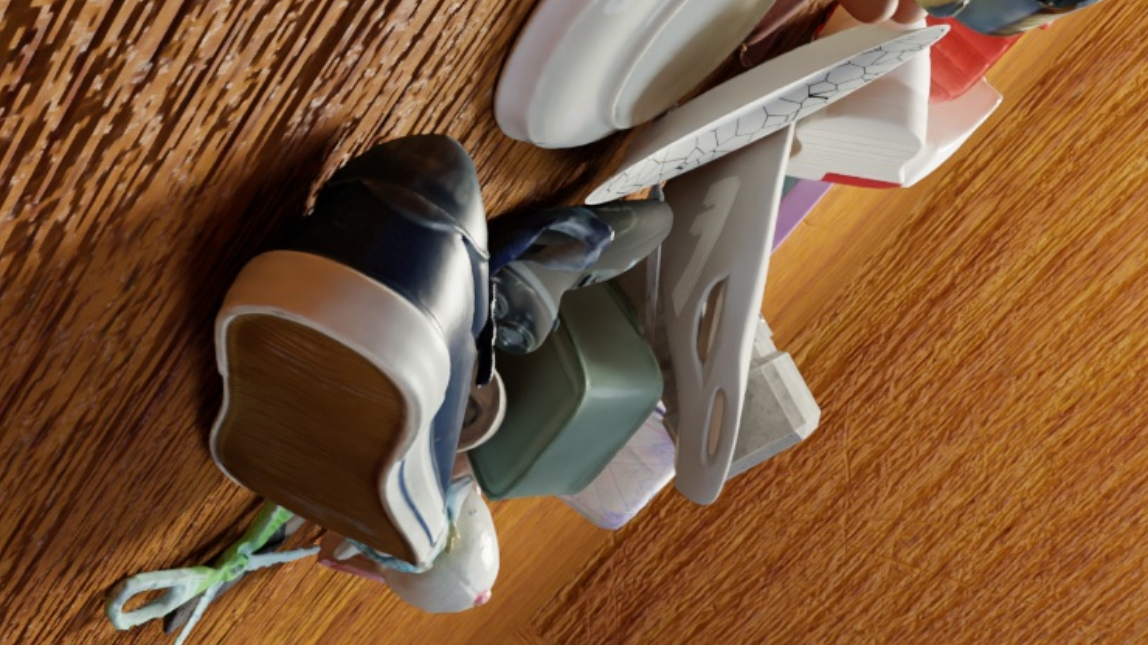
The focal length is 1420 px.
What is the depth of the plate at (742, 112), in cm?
67.7
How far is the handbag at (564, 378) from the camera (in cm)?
83.3
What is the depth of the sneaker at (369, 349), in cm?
58.7
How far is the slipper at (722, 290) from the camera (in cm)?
84.1
